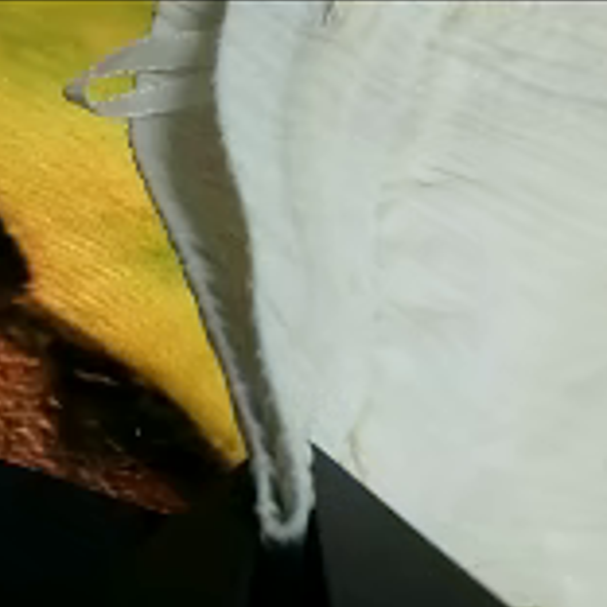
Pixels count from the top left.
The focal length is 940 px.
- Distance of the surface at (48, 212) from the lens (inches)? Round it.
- Looks like 9 in.
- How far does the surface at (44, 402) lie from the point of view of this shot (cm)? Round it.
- Approximately 24 cm.
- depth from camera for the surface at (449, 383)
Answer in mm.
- Roughly 234 mm from the viewpoint.
